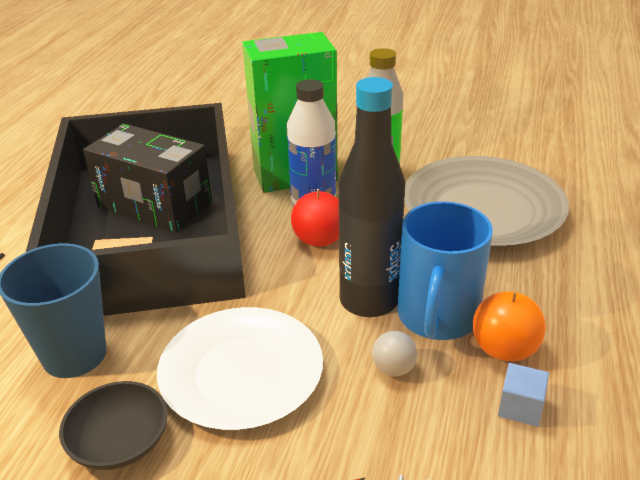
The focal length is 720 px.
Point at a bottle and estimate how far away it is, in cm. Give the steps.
Location: (311, 142)
Endpoints: (288, 143), (334, 141)
Size in the image = sqrt((334 - 288)^2 + (143 - 141)^2) = 46 px
Real size: about 5.1 cm
Distance = focal length * real size / size in the image = 720 * 5.1 / 46 = 79.8 cm
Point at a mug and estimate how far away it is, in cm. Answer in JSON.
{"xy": [442, 268], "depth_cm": 61.9}
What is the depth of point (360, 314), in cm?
70.1
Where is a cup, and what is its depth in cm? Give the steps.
Location: (61, 321)
Endpoints: (46, 245), (58, 377)
Size in the image = sqrt((58 - 46)^2 + (377 - 245)^2) = 133 px
Real size: about 11.9 cm
Distance = focal length * real size / size in the image = 720 * 11.9 / 133 = 64.4 cm
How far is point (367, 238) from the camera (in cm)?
64.4
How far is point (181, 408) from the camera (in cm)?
59.7
